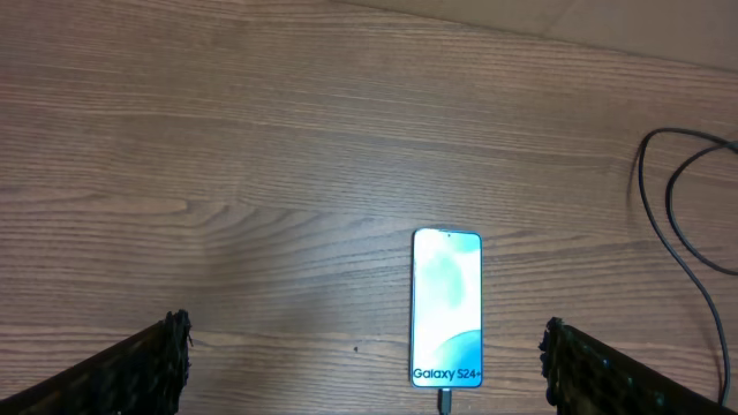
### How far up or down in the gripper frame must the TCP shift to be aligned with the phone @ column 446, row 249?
0.141 m down.

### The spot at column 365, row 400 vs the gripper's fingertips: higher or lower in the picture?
Lower.

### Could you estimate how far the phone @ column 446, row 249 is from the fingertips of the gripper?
0.310 m.

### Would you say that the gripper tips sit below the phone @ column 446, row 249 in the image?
Yes.

